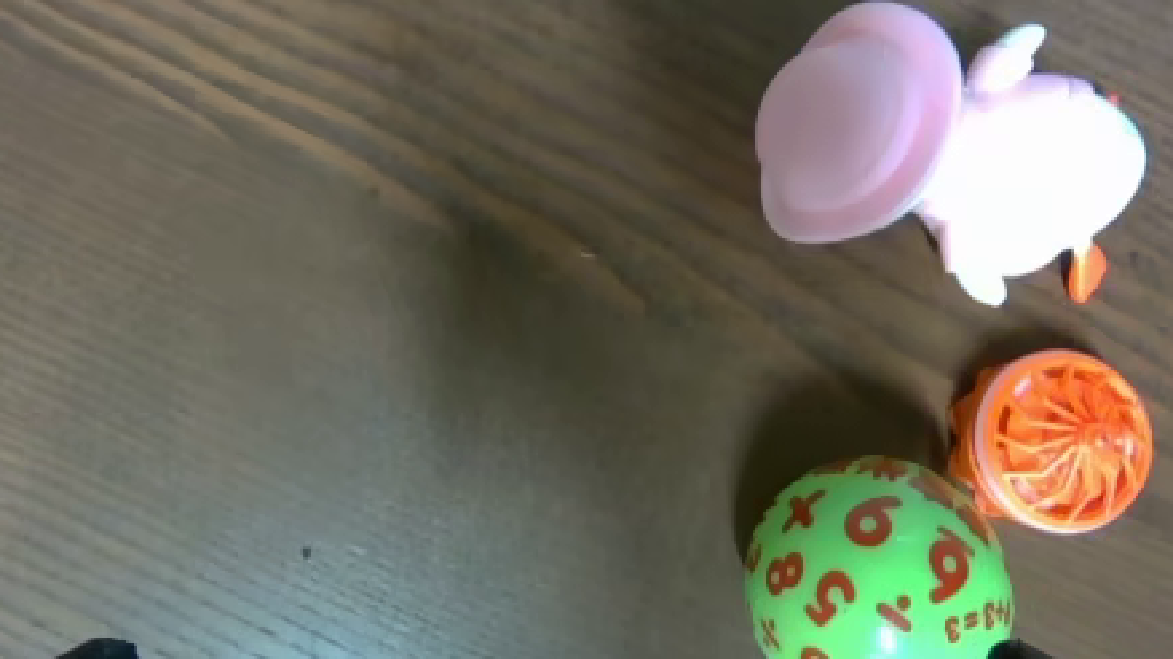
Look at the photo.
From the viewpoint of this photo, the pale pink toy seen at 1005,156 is 9 in away.
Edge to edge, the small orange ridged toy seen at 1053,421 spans 2 in.
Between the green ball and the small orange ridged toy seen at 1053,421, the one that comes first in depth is the green ball.
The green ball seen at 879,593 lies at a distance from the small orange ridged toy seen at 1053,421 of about 4 in.
